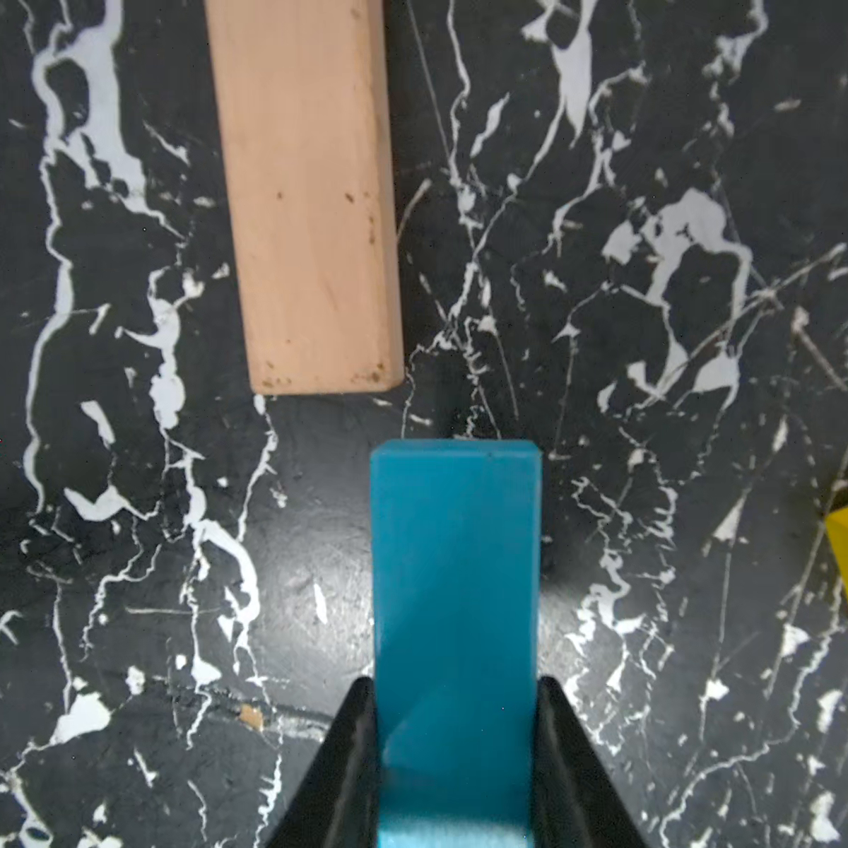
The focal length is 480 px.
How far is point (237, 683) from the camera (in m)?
0.13
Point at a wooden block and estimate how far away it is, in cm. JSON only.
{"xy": [299, 66], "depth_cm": 8.7}
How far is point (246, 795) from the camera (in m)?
0.14
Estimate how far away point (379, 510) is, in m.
0.07
